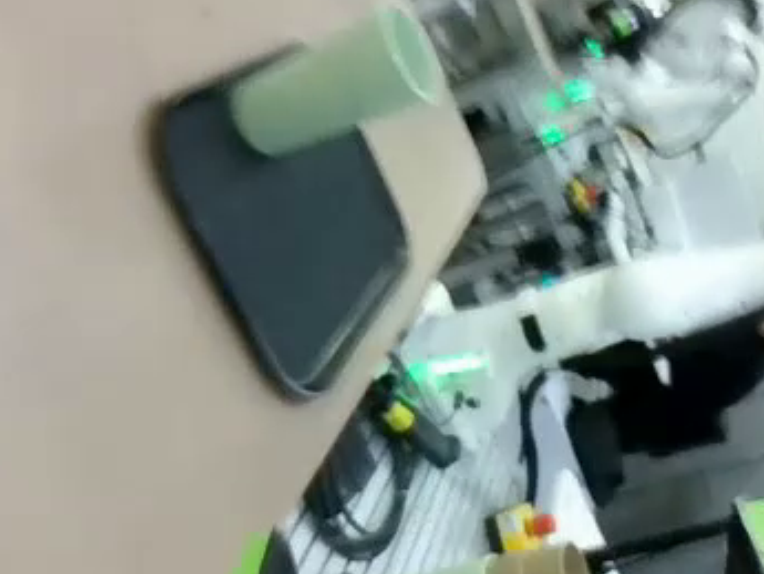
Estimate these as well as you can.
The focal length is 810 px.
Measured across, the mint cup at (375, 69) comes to 3 inches.
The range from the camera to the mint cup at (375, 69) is 24 inches.
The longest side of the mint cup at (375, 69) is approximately 7 inches.
